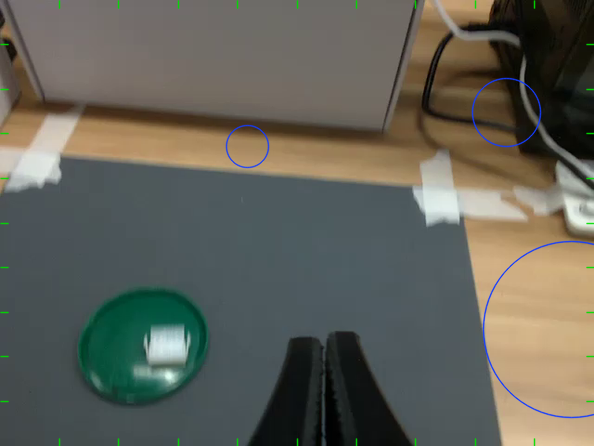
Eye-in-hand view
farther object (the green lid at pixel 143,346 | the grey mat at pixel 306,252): grey mat
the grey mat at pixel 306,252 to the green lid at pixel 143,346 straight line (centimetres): 14.5
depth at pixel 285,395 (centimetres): 13.7
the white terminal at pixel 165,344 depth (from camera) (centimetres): 39.4
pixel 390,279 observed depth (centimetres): 44.8
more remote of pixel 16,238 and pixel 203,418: pixel 16,238
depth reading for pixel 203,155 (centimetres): 52.4
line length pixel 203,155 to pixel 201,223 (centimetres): 8.2
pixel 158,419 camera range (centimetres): 36.7
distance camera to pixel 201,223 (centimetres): 47.2
